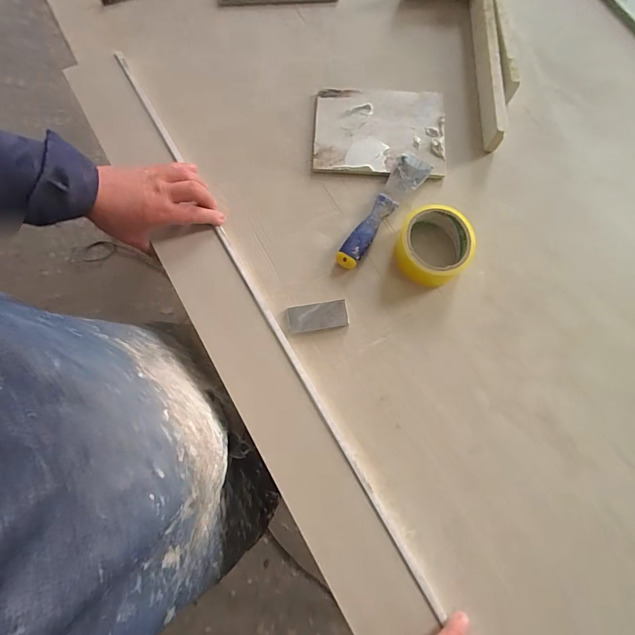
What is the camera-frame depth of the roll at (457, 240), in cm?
48.6
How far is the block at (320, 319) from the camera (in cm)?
48.5
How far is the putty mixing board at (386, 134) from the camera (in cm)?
55.0
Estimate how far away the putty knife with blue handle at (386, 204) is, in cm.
51.7
